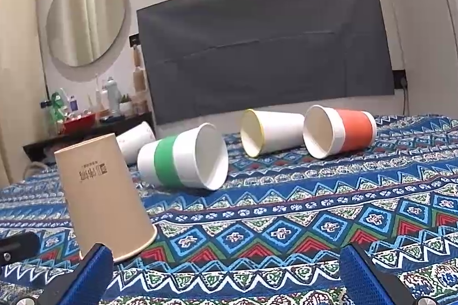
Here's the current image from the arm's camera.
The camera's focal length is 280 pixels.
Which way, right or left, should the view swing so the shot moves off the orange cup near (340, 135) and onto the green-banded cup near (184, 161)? left
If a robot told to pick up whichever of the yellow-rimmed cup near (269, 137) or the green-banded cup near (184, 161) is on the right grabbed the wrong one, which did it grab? the green-banded cup
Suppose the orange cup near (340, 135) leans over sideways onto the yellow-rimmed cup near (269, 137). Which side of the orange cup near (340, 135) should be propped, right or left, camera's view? left
